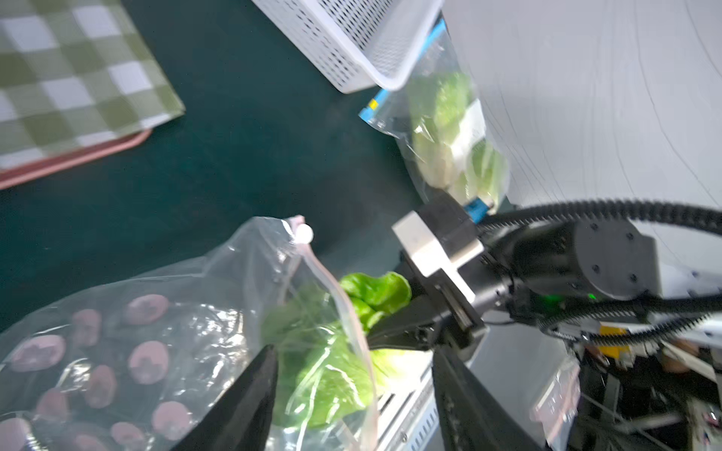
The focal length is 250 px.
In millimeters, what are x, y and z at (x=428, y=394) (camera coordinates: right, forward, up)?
(124, 438, -287)

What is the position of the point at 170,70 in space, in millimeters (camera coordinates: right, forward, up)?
(-198, 268, 147)

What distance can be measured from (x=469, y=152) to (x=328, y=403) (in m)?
0.395

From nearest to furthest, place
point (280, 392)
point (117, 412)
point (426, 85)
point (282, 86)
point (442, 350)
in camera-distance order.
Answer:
1. point (442, 350)
2. point (280, 392)
3. point (117, 412)
4. point (282, 86)
5. point (426, 85)

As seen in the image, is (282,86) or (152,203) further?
(282,86)

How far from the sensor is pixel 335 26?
0.900 ft

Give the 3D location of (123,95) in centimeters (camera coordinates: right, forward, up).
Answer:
(-21.7, 23.4, 10.7)

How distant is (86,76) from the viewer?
222 mm

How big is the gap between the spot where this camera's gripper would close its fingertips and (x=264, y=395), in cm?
3.3

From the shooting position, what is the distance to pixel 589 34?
19.12 inches

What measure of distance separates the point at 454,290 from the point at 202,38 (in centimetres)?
36.3

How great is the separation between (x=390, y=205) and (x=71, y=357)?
1.254 ft

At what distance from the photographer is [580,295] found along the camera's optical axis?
18.8cm

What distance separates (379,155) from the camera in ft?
1.389

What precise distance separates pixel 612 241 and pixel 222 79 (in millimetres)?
401

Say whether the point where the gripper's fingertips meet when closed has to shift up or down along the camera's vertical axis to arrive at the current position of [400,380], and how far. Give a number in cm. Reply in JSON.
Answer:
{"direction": "down", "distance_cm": 8.2}

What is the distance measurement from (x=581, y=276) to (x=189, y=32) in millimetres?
429

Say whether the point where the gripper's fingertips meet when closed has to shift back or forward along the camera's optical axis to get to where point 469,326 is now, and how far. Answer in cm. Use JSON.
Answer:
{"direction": "forward", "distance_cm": 10.2}

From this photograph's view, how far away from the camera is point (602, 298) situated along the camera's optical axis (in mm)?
179

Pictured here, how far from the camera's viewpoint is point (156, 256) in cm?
24.7

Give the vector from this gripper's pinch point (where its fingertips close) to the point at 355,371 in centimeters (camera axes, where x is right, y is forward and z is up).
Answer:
(-0.1, 8.4, -5.1)

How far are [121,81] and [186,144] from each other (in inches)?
2.71

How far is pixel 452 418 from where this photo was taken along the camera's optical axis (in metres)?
0.081

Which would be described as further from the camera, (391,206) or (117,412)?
(391,206)

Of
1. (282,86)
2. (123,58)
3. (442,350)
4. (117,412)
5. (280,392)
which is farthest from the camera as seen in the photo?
(282,86)

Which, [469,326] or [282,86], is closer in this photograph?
[469,326]

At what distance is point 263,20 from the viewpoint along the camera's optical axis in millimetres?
331
